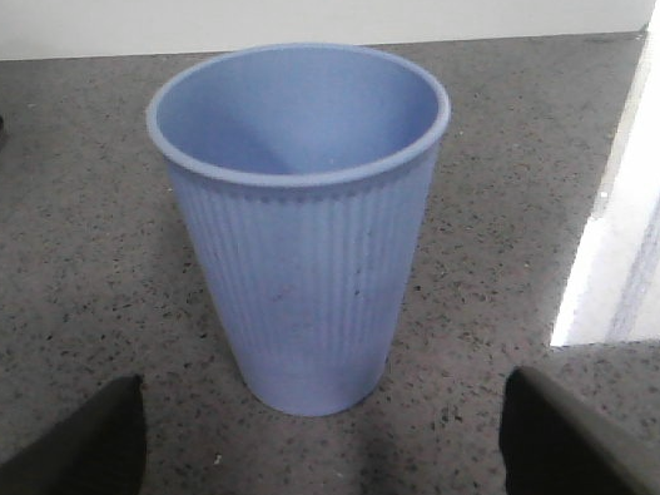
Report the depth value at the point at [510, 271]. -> The depth is 277 millimetres.
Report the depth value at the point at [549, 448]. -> The depth is 96 millimetres.
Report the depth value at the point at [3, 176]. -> The depth is 343 millimetres.
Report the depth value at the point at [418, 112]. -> The depth is 181 millimetres.
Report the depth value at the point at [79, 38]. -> The depth is 457 millimetres.
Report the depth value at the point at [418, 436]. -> The depth is 211 millimetres.
